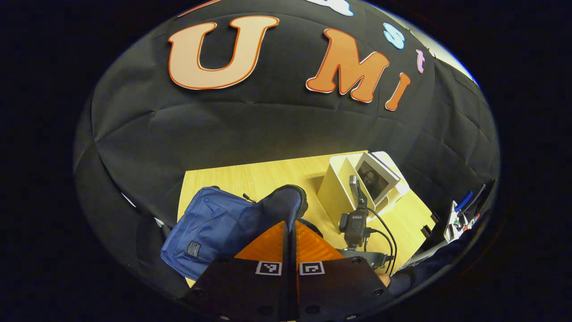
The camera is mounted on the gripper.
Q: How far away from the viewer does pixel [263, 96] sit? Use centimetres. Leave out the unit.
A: 42.0
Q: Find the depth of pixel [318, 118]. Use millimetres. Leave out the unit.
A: 560
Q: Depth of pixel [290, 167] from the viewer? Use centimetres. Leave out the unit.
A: 68.7
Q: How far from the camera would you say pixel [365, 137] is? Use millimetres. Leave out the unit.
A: 758
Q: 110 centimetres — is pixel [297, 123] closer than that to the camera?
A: yep
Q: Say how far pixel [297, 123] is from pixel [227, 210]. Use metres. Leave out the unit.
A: 0.443
